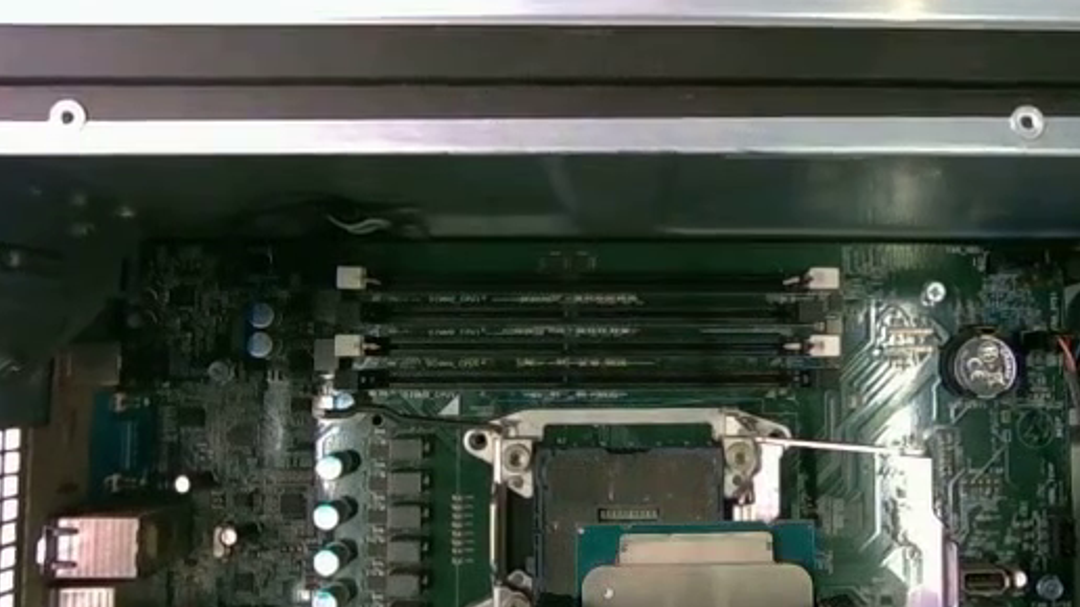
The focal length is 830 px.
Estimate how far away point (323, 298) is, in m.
0.26
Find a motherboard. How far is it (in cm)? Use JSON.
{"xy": [377, 432], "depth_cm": 25.9}
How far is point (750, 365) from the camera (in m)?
0.26
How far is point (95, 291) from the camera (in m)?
0.21
